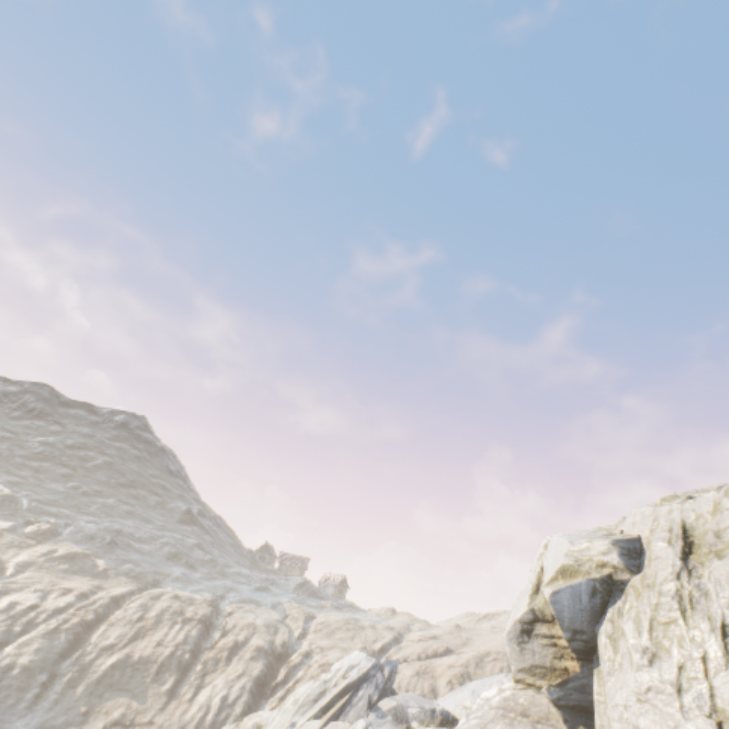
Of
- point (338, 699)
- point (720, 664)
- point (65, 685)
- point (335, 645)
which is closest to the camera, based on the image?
point (720, 664)

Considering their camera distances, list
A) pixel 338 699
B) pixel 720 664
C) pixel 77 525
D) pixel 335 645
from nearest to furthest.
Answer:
pixel 720 664, pixel 338 699, pixel 335 645, pixel 77 525

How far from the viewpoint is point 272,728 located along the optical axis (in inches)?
1147

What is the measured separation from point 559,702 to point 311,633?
120ft

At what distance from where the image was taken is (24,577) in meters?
45.1

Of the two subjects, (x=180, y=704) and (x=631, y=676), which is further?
(x=180, y=704)

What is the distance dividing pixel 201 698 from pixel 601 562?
102 ft

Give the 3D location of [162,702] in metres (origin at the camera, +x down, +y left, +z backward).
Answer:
(25.22, 15.00, -33.51)

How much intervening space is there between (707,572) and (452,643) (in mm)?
39991

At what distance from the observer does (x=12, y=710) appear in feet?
96.0

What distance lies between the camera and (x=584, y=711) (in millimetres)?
20130

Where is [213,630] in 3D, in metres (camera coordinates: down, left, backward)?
(27.16, 15.31, -46.51)

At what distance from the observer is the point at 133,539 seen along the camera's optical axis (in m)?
67.7

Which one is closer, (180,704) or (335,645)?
(180,704)

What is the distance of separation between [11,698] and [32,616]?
32.6 ft

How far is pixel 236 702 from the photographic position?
34.4m

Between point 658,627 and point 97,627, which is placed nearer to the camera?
point 658,627

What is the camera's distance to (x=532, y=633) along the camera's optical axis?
24.3 m

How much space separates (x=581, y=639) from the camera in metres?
21.1

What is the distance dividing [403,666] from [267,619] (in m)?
16.3

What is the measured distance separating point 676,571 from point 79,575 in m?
55.2

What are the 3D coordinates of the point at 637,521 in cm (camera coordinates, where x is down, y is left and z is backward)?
(796, -1355, -2348)

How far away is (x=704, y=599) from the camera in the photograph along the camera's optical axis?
16.5 meters
